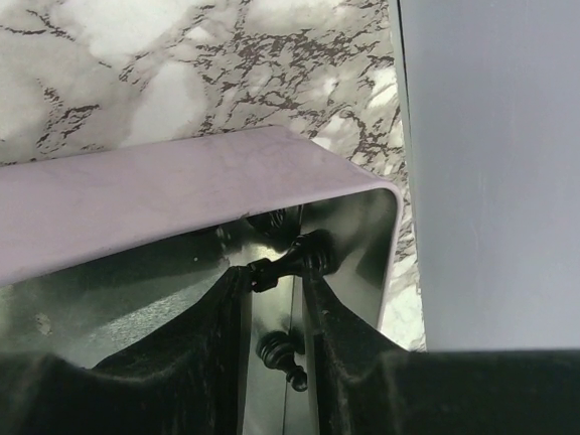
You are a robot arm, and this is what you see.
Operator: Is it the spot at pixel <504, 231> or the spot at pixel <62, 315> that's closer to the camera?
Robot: spot at pixel <62, 315>
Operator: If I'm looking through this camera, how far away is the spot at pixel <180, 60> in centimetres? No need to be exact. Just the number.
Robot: 12
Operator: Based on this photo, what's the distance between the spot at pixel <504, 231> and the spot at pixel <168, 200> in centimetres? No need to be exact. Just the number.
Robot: 20
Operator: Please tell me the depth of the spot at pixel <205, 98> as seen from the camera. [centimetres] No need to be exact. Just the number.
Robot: 13
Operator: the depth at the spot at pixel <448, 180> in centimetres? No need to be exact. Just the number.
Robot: 25
